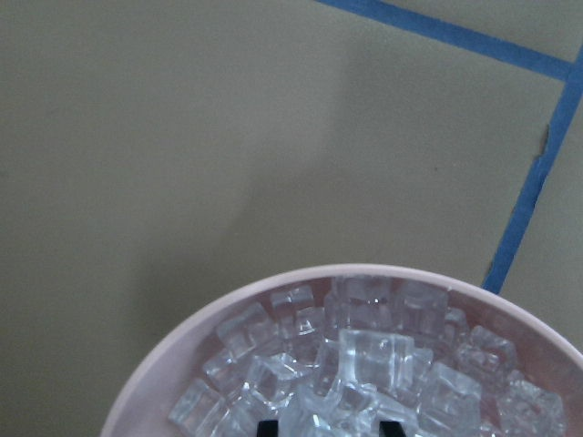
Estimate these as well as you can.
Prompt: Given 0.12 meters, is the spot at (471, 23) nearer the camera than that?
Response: nope

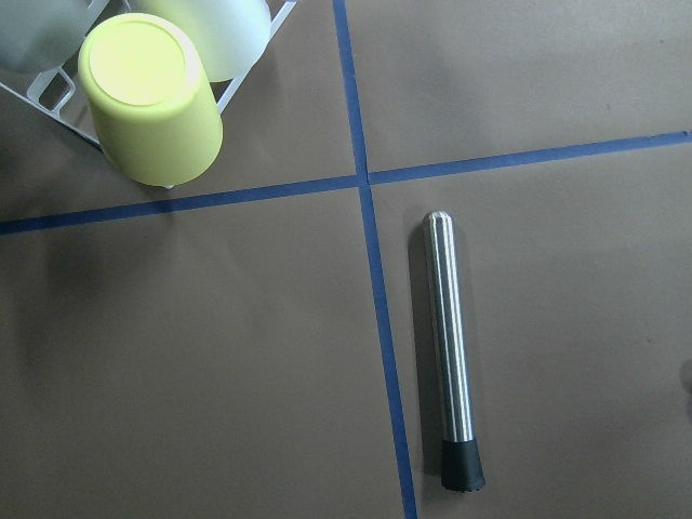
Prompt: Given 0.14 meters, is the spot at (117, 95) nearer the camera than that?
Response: nope

